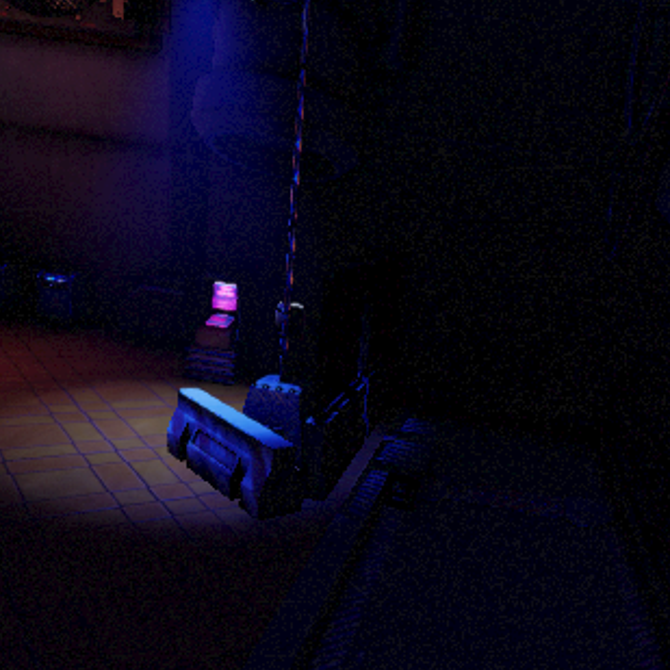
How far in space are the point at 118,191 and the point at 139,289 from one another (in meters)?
2.80

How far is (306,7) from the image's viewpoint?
9.31 m

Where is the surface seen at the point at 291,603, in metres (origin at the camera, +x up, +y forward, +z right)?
(-2.53, 6.23, -0.41)

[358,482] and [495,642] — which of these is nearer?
[495,642]

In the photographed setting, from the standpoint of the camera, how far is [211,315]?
14.1 m

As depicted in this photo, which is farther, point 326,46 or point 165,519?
point 326,46

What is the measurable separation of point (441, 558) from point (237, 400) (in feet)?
19.8

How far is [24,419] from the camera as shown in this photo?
10705 millimetres

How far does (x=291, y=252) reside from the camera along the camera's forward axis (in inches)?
386

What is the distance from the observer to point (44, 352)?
1463 cm

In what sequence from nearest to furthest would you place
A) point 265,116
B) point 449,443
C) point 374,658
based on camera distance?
point 374,658 → point 265,116 → point 449,443

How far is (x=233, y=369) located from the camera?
1358 cm

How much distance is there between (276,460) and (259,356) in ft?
21.4

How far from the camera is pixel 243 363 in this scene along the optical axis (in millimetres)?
14430

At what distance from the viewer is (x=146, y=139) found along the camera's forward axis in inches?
676

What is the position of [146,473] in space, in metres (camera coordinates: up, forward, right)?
(-1.85, 9.09, -2.38)

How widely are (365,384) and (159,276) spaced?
7371 millimetres

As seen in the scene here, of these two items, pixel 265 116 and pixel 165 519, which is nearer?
pixel 165 519

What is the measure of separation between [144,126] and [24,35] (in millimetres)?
2893

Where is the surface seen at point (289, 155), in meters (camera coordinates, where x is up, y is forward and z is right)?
(2.90, 12.80, -0.68)

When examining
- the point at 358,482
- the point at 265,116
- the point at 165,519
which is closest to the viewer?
the point at 165,519

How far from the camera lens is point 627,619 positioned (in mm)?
6545

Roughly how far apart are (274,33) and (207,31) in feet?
22.0
